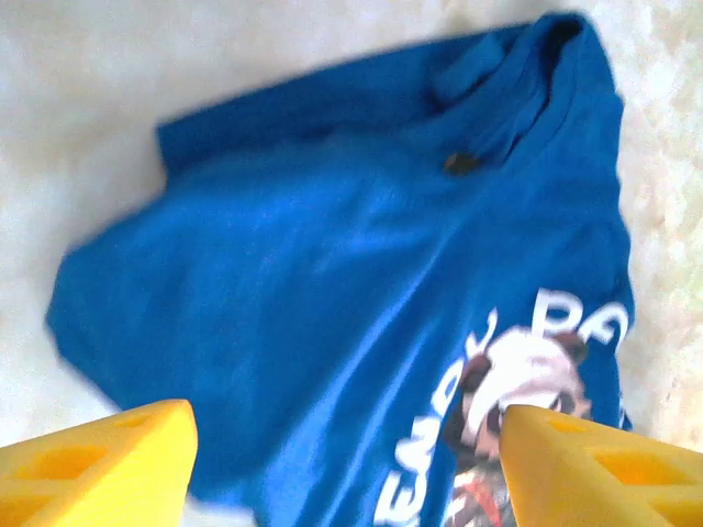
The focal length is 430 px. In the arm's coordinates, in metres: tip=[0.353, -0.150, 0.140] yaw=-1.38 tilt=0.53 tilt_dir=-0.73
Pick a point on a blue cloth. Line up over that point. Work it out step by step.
Blue cloth: at (330, 284)
Where the gripper would land: (258, 327)
Offset right in the picture ~ 0.029 m
Offset up in the picture ~ 0.015 m
Picture right, in the arm's axes = (cos(yaw), sin(yaw)) = (cos(-1.38), sin(-1.38)) = (0.190, -0.982)
Picture up, in the arm's axes = (-sin(yaw), cos(yaw)) = (0.982, 0.190)
Move = offset right * picture right + offset up * picture up = 0.029 * (0.190, -0.982) + 0.015 * (0.982, 0.190) = (0.020, -0.026) m
New position = tip + move = (0.353, -0.150) + (0.020, -0.026) = (0.373, -0.176) m
Length of the move = sqrt(0.020**2 + (-0.026)**2) = 0.033 m
Lined up to begin with (within 0.02 m)? 0.033 >= 0.02, so no
